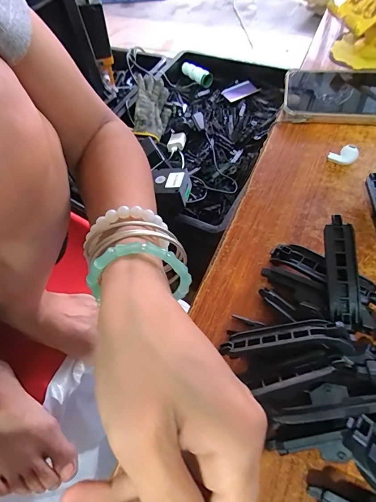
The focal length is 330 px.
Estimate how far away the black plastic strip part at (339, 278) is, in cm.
21.1
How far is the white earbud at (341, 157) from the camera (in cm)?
29.4
